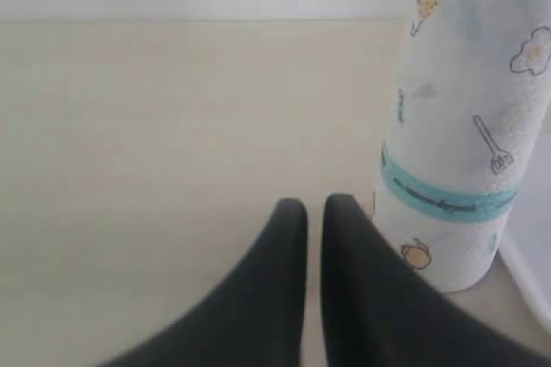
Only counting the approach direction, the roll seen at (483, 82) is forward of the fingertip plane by 0.15 m.
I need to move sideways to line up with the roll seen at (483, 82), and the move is 0.08 m right.
